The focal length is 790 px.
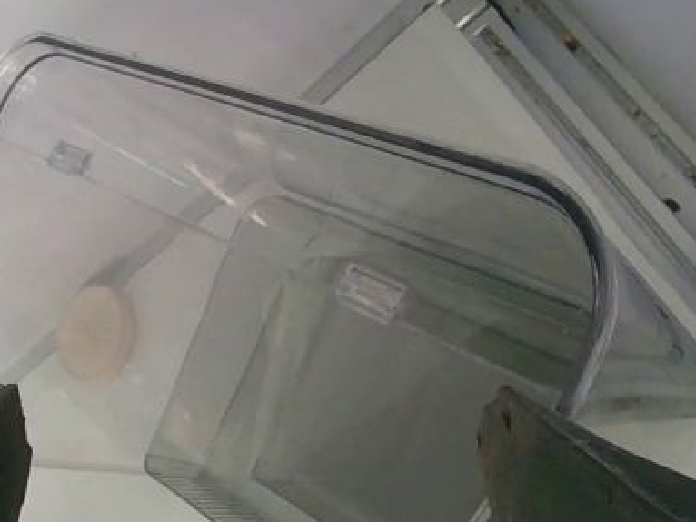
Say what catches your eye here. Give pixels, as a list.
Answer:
- organizer (358, 401)
- compact (95, 328)

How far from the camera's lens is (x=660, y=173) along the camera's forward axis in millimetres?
536

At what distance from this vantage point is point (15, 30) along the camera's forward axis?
0.490 meters

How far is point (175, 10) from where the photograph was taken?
538 millimetres

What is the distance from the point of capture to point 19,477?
134mm

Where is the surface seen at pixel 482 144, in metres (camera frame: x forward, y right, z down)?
(0.557, 0.090, -0.079)

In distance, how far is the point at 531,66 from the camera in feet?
1.891

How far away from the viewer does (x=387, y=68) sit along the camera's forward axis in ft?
2.004

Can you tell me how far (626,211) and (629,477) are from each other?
43.7cm

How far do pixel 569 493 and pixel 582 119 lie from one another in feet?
1.562

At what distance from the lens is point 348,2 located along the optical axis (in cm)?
60.7

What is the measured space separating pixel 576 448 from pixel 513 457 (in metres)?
0.023

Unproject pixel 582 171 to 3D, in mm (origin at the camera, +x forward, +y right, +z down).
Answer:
(526, 148, -56)

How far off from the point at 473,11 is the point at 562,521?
53.6 cm

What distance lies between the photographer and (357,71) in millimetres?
630
